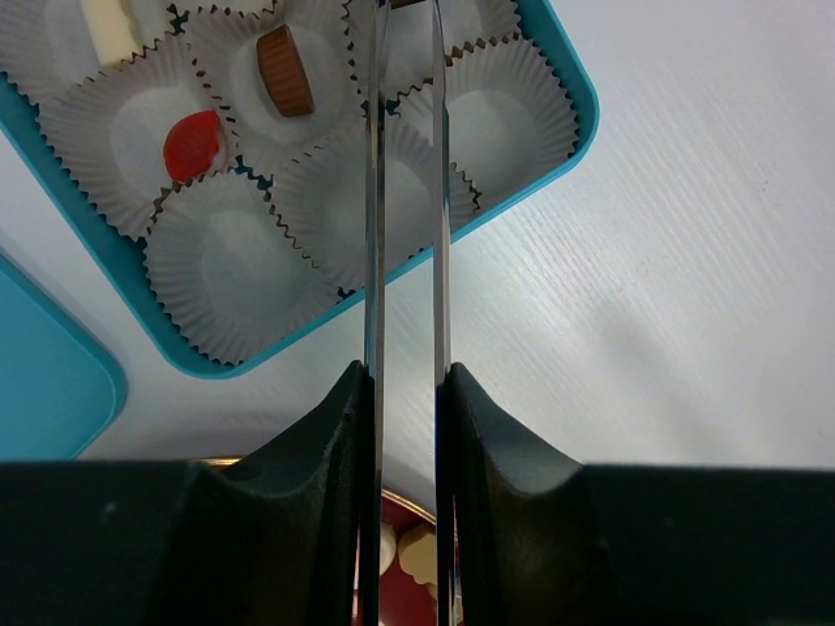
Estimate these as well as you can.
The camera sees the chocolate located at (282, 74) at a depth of 21.1 centimeters.
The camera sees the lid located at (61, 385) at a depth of 23.5 centimeters.
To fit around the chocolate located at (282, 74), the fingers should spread 1.8 centimeters.
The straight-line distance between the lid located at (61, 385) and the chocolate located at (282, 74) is 17.3 centimeters.
